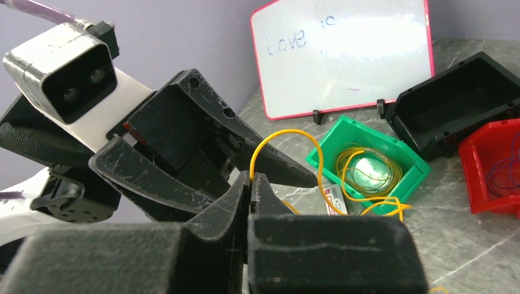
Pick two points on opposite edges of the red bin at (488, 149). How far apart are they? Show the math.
True size ≈ 12.6 cm
Edge pixels: (489, 122), (489, 211)
Size in the image = 211 - 122 = 89 px
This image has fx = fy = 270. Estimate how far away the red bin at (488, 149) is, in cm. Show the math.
Depth = focal length · true size / size in the image = 270 · 12.6 / 89 = 38.2 cm
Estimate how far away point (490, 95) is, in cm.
47.1
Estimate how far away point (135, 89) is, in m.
0.18
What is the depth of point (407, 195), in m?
0.44
